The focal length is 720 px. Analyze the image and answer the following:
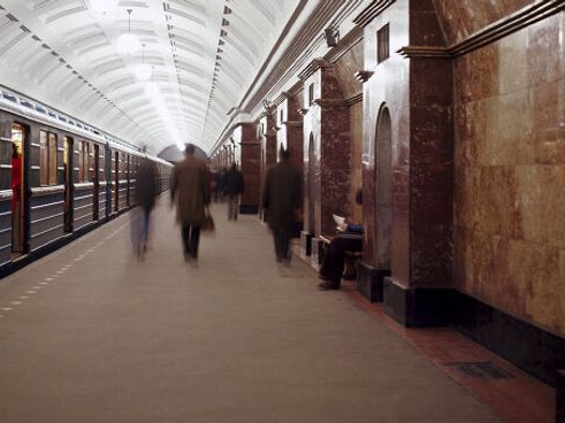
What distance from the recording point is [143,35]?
1890 centimetres

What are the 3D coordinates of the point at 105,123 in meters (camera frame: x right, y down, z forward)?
(-6.78, -3.37, 27.51)

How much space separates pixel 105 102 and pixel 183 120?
1752 cm

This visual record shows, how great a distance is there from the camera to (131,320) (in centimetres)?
614

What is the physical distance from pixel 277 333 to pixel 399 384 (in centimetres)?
157

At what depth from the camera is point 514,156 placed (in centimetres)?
507

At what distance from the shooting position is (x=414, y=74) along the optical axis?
239 inches

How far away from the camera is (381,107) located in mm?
7047

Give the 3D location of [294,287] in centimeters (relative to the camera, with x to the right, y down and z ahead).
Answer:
(13, 86, 818)

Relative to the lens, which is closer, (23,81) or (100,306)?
(100,306)

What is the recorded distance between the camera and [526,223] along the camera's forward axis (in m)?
4.92

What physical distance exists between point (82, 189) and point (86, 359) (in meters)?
10.5

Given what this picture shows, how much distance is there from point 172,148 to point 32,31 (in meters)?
54.5

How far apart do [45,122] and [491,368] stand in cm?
822

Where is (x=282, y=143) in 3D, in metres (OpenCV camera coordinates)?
(0.00, -1.39, 14.67)

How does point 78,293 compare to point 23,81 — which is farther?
point 23,81

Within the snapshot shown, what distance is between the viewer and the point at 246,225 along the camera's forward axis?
18.4 metres

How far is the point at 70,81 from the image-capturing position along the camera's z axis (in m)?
18.6

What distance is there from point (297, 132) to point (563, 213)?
1008 cm

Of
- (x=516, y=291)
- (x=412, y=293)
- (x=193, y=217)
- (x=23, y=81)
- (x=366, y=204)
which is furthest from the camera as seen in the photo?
(x=23, y=81)

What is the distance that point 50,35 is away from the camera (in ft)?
47.5

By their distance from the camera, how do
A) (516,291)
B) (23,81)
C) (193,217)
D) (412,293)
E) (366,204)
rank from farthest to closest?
(23,81) → (193,217) → (366,204) → (412,293) → (516,291)

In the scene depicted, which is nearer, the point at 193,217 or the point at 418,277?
the point at 418,277
